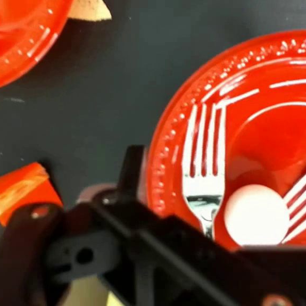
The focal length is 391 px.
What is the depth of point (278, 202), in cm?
24.0
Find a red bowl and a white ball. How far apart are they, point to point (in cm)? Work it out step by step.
Red bowl: at (291, 136), depth ~ 25.1 cm
White ball: at (257, 214), depth ~ 24.2 cm
Gap across the image ~ 5.3 cm
Depth gap = 25.1 - 24.2 = 0.9 cm
Straight-line distance = sqrt(gap across the image**2 + depth gap**2) = sqrt(5.3**2 + 0.9**2) = 5.4 cm
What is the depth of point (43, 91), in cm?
29.0
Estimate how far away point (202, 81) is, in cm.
20.9
